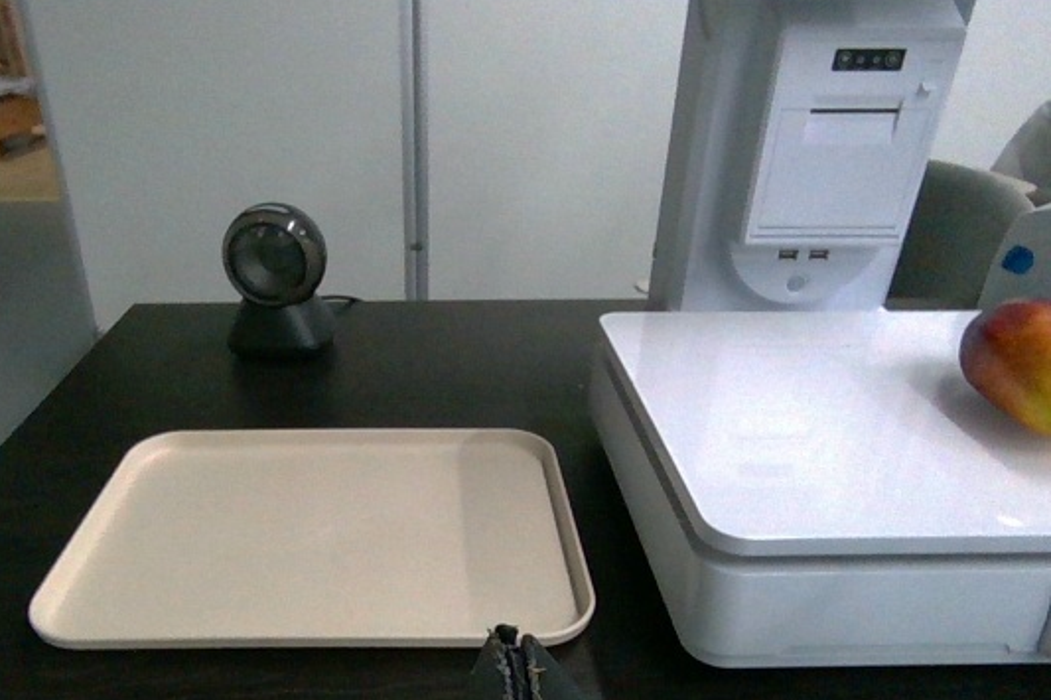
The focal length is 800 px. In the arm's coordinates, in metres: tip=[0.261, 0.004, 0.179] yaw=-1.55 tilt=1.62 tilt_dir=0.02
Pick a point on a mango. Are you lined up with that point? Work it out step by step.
Mango: at (1012, 363)
Going straight down, the gripper lands: below the image
Error right in the image ≈ 0.294 m
Error up in the image ≈ 0.308 m
Image right, in the arm's axes = (cos(yaw), sin(yaw)) = (cos(-1.55), sin(-1.55)) = (0.021, -1.000)
Image up, in the arm's axes = (-sin(yaw), cos(yaw)) = (1.000, 0.021)
Move = error right × image right + error up × image up = 0.294 × (0.021, -1.000) + 0.308 × (1.000, 0.021) = (0.314, -0.288) m
New position = tip + move = (0.261, 0.004) + (0.314, -0.288) = (0.575, -0.284) m
Length of the move = √(0.314² + (-0.288)²) = 0.426 m
Lined up (within 0.02 m)? 0.426 ≥ 0.02, so no
